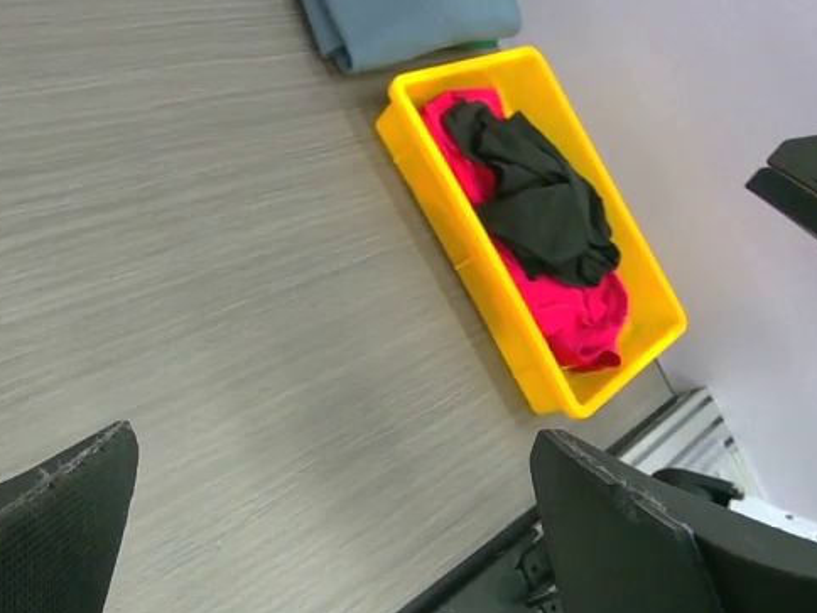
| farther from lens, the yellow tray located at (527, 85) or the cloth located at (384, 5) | the yellow tray |
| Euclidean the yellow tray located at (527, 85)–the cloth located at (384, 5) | 8.5 in |
